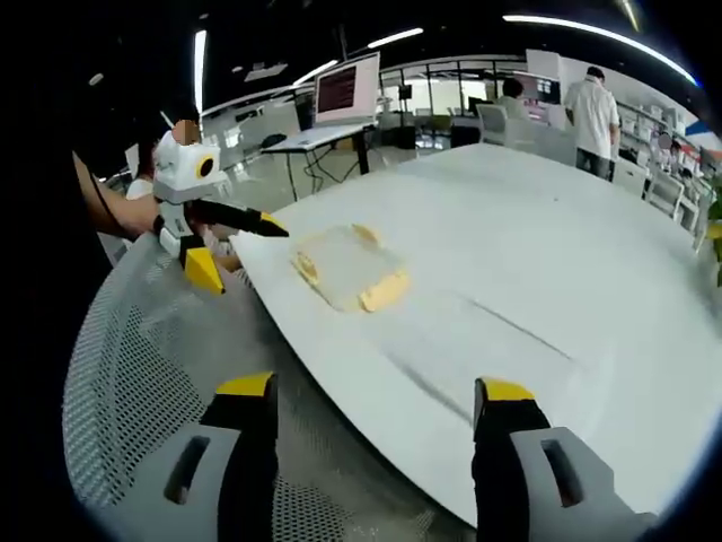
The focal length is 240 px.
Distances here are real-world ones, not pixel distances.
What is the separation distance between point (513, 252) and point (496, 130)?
2363 millimetres

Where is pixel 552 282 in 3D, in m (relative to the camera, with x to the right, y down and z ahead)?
(0.236, 0.011, 0.246)

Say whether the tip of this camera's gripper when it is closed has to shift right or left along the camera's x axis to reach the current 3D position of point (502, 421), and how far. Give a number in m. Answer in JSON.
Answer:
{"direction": "right", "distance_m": 0.037}

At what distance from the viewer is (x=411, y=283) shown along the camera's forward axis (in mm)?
285

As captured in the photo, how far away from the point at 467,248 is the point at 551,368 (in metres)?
0.20

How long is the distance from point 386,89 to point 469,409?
6.11 metres

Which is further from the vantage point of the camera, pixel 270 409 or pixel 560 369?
pixel 560 369

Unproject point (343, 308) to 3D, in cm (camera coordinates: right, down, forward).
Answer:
(-3.0, 3.9, 26.7)

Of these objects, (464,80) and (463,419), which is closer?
(463,419)

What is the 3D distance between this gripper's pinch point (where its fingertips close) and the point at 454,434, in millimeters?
89

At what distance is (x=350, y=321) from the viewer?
254 millimetres

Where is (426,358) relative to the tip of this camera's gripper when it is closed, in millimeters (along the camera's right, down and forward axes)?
(40, 22, 78)

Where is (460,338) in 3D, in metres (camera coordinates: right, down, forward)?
(0.088, 0.062, 0.216)

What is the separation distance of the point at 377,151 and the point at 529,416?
515.5 cm

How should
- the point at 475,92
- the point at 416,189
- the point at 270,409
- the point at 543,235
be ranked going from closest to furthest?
the point at 270,409, the point at 543,235, the point at 416,189, the point at 475,92

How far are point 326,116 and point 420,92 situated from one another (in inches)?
201.50

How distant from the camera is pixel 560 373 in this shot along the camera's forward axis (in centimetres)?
15.9

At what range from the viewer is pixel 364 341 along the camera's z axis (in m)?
0.23

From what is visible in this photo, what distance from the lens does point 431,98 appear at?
13.727 ft

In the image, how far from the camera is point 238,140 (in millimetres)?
4259

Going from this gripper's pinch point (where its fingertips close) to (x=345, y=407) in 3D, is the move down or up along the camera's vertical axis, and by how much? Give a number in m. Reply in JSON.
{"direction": "down", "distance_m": 0.057}

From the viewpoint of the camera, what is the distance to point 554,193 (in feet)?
1.51

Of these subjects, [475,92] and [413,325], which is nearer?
[413,325]

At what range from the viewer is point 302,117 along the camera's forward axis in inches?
179.65

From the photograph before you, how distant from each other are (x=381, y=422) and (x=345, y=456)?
44 mm

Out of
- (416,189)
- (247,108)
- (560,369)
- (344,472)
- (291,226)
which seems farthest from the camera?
(247,108)

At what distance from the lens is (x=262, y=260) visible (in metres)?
0.38
